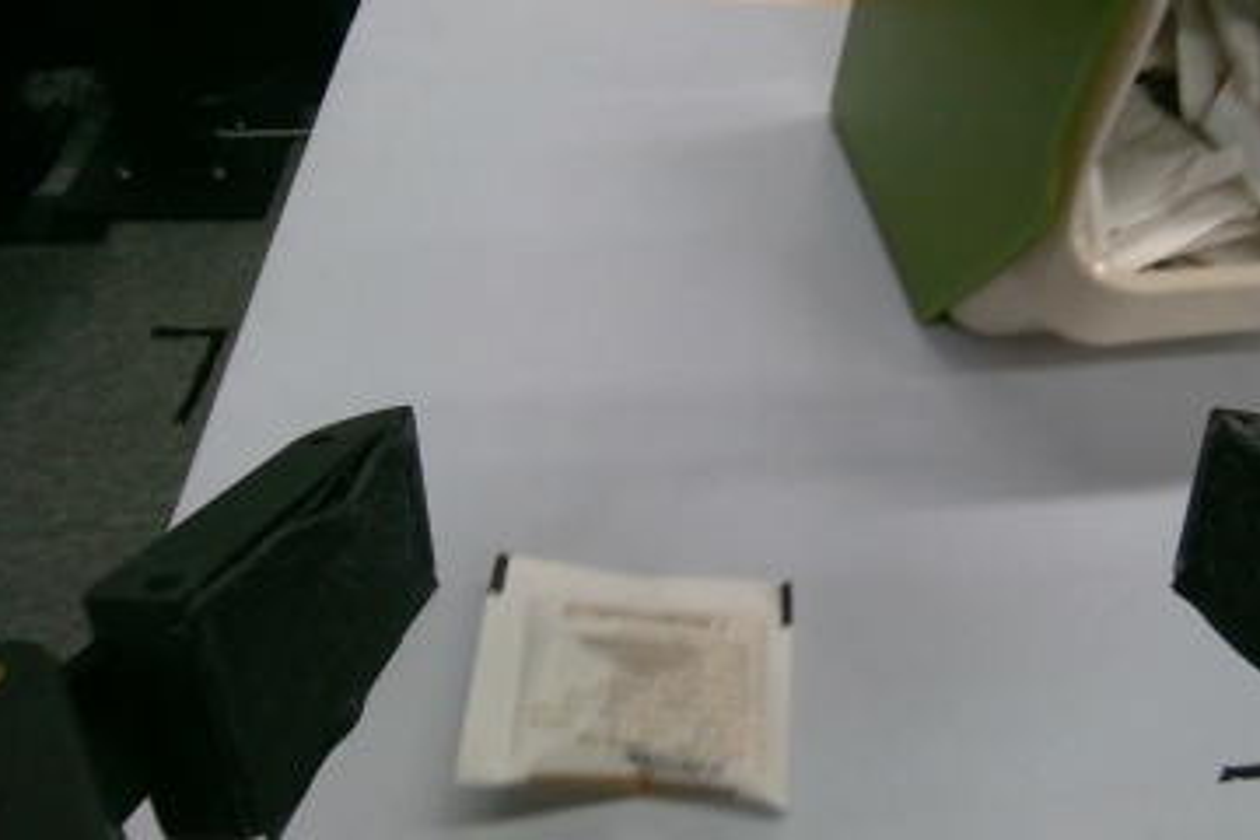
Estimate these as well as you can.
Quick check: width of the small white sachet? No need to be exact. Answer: 5 centimeters.
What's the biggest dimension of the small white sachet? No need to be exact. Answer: 7 centimeters.
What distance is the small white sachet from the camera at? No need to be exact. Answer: 16 centimeters.
